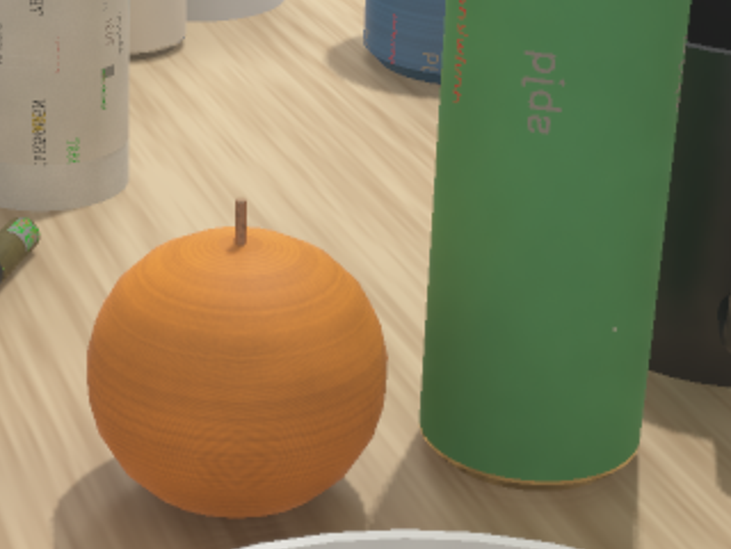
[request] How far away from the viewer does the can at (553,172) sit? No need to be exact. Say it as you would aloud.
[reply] Forty-one centimetres
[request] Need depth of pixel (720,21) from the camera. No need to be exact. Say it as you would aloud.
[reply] Fifty-five centimetres
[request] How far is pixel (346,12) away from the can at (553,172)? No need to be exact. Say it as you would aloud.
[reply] Forty centimetres
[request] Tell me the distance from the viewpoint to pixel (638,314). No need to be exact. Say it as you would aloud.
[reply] Forty-three centimetres
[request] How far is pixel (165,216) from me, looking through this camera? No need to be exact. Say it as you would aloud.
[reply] Fifty-nine centimetres
